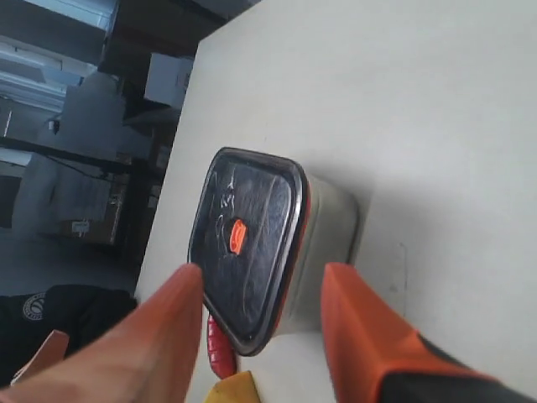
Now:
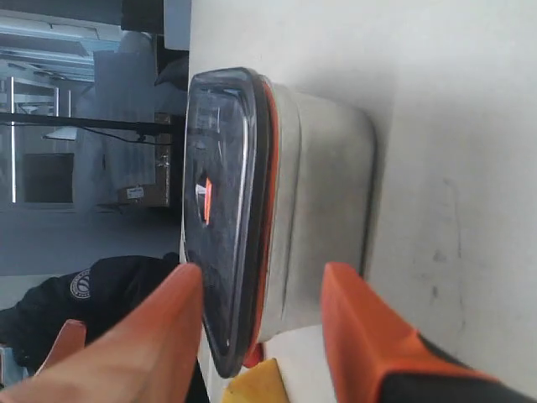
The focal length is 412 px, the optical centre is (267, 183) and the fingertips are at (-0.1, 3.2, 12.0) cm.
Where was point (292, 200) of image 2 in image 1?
[307, 244]
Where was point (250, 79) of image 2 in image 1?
[297, 167]
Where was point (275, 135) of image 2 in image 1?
[308, 203]
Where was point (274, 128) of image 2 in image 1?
[308, 198]
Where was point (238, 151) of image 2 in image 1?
[282, 209]
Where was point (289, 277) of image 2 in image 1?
[297, 294]
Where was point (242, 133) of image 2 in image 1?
[287, 198]
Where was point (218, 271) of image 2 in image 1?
[251, 284]
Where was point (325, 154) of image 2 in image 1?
[331, 219]
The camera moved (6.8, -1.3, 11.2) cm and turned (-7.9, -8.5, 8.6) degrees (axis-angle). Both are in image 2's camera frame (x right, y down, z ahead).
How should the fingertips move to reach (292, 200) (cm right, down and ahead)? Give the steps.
Match in image 1: (307, 244)
Lens distortion: small
Without the rotation = (307, 244) rotated by (7.9, 8.5, -8.6) degrees = (374, 176)
Parallax in x = 374 - 292 = 82 px
Pixels from centre = 374 - 267 = 107 px
Depth = (focal length * move right - pixels from centre * move ahead) / parallax = (412 * 6.8 - 107 * 11.2) / 82 = (2801.6 - 1198.4) / 82 = 1603.2 / 82 = 19.6 cm
Right of the camera = (x - centre x) * depth / focal length = (292 - 267) * 19.6 / 412 = 1.2 cm
Down from the camera = (y - centre y) * depth / focal length = (200 - 183) * 19.6 / 412 = 0.8 cm
From the fingertips = (right, down, depth) - fingertips = (1.2, 0.8, 19.6) - (-0.1, 3.2, 12.0) = (1.3, -2.4, 7.6) cm
Between the fingers? no
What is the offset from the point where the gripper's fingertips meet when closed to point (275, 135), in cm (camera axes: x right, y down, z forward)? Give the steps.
Match in image 1: (308, 203)
Lens distortion: small
Without the rotation = (308, 203) rotated by (7.9, 8.5, -8.6) degrees = (370, 135)
Parallax in x = 370 - 275 = 95 px
Pixels from centre = 370 - 267 = 103 px
Depth = (focal length * move right - pixels from centre * move ahead) / parallax = (412 * 6.8 - 103 * 11.2) / 95 = (2801.6 - 1153.6) / 95 = 1648 / 95 = 17.3 cm
Right of the camera = (x - centre x) * depth / focal length = (275 - 267) * 17.3 / 412 = 0.3 cm
Down from the camera = (y - centre y) * depth / focal length = (135 - 183) * 17.3 / 412 = -2.0 cm
From the fingertips = (right, down, depth) - fingertips = (0.3, -2.0, 17.3) - (-0.1, 3.2, 12.0) = (0.4, -5.2, 5.3) cm
Between the fingers? no
